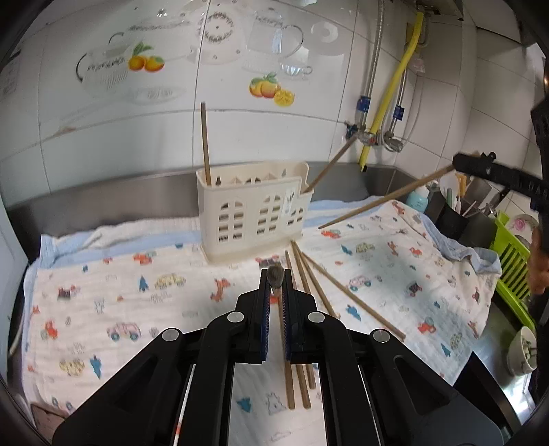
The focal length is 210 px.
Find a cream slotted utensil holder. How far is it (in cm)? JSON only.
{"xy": [254, 213], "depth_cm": 30.8}
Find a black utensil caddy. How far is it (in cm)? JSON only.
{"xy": [453, 216], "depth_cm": 46.1}
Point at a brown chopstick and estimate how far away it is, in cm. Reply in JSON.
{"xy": [287, 377], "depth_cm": 19.9}
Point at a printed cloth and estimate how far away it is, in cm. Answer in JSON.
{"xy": [137, 302], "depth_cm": 24.0}
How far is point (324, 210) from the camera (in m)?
0.532
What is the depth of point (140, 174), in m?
0.321
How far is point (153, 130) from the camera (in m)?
0.301
